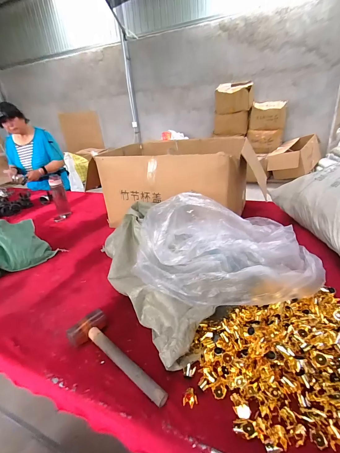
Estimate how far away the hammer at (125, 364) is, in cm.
58.1
